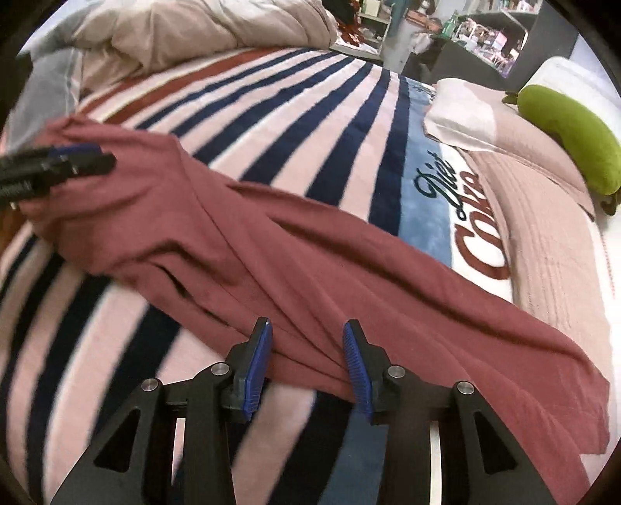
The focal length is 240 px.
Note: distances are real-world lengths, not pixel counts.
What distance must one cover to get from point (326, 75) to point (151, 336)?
61.0cm

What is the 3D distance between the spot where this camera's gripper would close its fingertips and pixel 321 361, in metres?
0.026

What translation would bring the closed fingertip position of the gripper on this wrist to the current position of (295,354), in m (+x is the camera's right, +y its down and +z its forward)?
(-0.007, 0.018, 0.010)

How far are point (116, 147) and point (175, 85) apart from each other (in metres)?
0.240

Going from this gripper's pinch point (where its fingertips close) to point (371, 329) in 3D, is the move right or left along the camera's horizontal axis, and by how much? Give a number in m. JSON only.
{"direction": "right", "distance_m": 0.041}

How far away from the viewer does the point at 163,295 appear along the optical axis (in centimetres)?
13.8

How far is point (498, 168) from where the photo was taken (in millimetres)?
282

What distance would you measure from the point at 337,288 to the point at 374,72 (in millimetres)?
786

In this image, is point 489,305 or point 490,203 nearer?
point 489,305

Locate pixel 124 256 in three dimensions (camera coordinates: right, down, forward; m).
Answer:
(-0.134, -0.006, 0.140)

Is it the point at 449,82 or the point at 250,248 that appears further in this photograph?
the point at 449,82

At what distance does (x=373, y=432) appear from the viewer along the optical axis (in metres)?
0.127

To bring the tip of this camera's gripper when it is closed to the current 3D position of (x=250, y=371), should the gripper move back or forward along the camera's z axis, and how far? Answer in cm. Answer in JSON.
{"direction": "back", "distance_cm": 5.1}

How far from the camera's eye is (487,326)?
157 millimetres

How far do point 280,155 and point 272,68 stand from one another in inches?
15.31

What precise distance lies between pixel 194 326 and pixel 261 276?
0.177 ft

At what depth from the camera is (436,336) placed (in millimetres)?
155

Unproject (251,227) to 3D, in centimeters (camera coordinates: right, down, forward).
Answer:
(-3.7, -2.6, 16.0)

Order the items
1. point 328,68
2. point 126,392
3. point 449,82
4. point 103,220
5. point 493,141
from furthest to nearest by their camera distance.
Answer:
point 449,82 → point 328,68 → point 493,141 → point 103,220 → point 126,392

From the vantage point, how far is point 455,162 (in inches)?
13.03

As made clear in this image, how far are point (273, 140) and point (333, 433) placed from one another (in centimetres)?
29.2

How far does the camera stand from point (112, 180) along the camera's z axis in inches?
6.66

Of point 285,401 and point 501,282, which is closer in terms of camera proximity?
point 285,401

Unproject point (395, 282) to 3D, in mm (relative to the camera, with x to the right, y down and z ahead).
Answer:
(69, 13, 173)

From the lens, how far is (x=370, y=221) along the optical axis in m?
0.217

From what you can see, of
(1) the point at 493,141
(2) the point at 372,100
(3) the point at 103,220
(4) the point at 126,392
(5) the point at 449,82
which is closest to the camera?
(4) the point at 126,392

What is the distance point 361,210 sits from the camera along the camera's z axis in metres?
0.222
